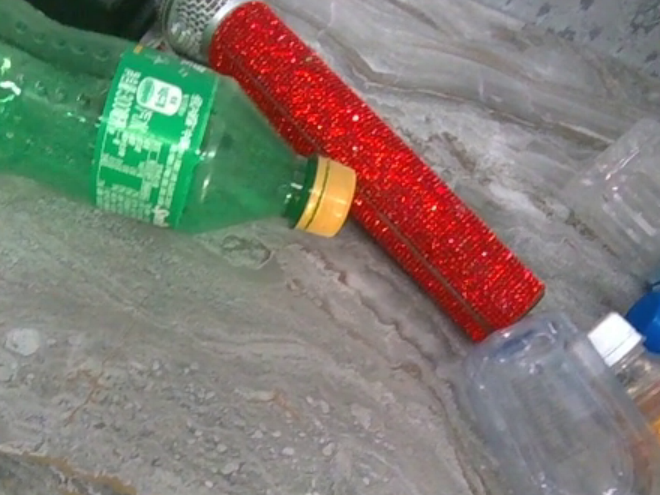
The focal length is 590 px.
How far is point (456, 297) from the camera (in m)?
0.25
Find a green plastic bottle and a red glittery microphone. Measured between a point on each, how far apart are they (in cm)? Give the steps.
Green plastic bottle: pixel (134, 129), depth: about 19.2 cm
Red glittery microphone: pixel (212, 12), depth: about 26.0 cm
Gap in the image plane: about 7.5 cm
Depth gap = 26.0 - 19.2 = 6.8 cm
Straight-line distance = sqrt(gap in the image plane^2 + depth gap^2) = sqrt(7.5^2 + 6.8^2) = 10.1 cm
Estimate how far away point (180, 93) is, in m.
0.20
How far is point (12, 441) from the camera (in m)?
0.18
